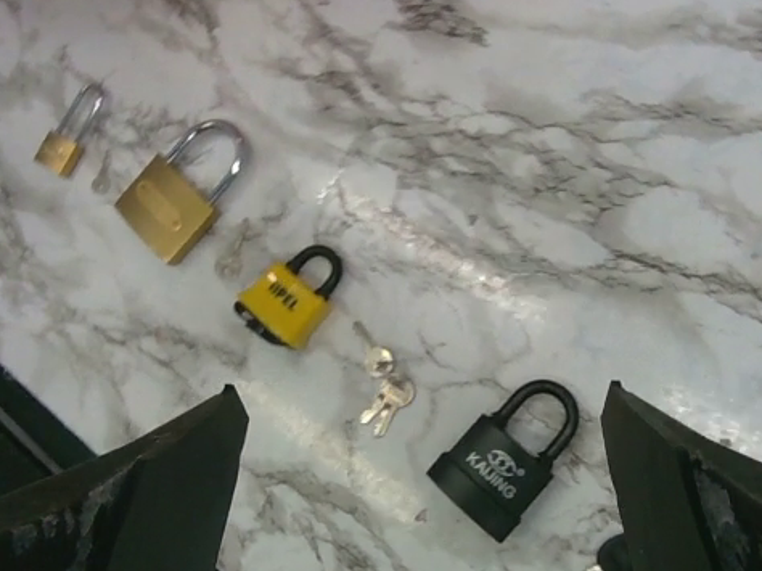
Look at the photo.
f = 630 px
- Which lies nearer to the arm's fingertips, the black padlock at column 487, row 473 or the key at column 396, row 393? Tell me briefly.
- closer: the black padlock
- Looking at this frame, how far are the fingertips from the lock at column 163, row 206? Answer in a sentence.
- I'd put it at 35.3 centimeters.
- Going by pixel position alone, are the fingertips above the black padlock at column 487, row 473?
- Yes.
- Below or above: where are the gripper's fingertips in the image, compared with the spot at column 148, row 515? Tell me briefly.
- The gripper's fingertips appear above the spot at column 148, row 515 in the image.
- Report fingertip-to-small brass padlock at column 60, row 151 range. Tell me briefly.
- Around 45.0 centimeters, I'd say.
